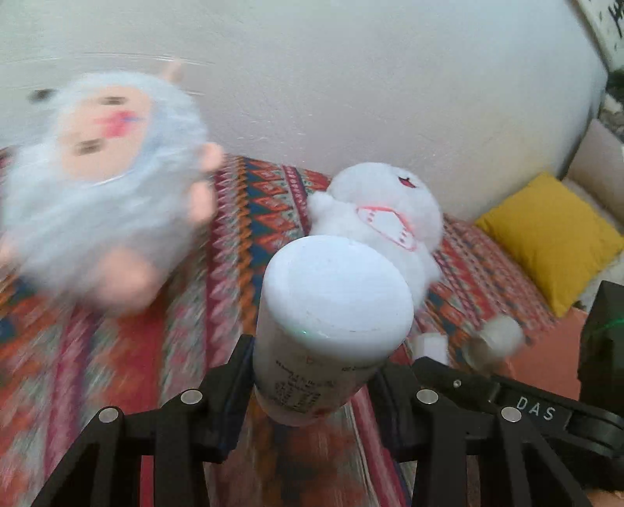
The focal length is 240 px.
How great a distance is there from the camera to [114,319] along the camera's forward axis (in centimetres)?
15.5

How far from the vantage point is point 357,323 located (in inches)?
2.49

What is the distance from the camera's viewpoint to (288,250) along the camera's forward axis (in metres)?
0.077

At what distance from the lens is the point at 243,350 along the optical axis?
3.65 inches

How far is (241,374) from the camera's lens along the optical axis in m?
0.080

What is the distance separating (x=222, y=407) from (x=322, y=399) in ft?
0.113

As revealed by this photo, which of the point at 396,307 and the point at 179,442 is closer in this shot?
the point at 179,442

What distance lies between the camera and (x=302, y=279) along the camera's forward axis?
0.228 ft

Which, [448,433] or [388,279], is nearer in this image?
[448,433]

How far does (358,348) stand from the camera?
0.060 meters

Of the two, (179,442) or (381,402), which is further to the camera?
(381,402)

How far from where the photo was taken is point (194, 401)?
0.061 metres

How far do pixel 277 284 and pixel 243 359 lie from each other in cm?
4.2

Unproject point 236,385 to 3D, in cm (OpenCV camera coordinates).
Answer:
(-2.5, 4.4, 7.4)

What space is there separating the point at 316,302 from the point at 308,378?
0.081ft

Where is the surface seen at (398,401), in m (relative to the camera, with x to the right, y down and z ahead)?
(0.029, 0.045, 0.065)

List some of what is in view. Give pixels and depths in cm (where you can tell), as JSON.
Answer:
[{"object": "white bottle", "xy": [331, 312], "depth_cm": 6.4}, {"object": "patterned cloth", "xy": [253, 218]}]

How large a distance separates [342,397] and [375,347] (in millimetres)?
33
